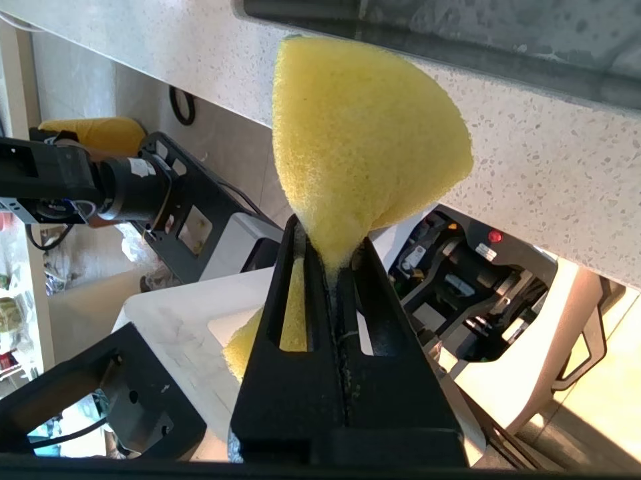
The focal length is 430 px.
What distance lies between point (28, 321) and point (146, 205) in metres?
1.147

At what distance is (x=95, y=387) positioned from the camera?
0.902ft

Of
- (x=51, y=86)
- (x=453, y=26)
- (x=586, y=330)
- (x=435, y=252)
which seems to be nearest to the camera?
(x=453, y=26)

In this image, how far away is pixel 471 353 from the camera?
112.5cm

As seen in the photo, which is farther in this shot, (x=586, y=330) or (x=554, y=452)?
(x=554, y=452)

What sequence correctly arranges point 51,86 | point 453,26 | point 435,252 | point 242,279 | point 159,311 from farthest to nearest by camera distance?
1. point 51,86
2. point 435,252
3. point 453,26
4. point 242,279
5. point 159,311

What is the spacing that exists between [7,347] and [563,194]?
6.016 feet

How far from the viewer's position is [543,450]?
4.091 feet

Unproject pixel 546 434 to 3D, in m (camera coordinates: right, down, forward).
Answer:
(0.616, 0.534, 1.232)

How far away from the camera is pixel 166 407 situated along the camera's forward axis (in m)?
0.250

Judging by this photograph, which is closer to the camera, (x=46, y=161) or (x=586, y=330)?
(x=46, y=161)

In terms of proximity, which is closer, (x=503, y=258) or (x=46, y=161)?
(x=46, y=161)

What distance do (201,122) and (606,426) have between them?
1.784 m

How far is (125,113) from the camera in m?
2.295

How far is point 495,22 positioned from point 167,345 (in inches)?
18.66

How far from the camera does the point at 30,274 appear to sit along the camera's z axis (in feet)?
4.058

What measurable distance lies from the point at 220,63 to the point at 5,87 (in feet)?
2.858

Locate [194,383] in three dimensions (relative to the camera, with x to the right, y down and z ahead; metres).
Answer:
(-0.080, 0.090, 0.266)

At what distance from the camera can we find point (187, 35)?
507 millimetres

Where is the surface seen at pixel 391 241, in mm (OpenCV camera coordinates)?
(182, 3, 1149)

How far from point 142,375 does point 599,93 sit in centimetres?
36.8

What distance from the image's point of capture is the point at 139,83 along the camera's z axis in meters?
2.137

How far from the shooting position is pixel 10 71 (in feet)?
3.284
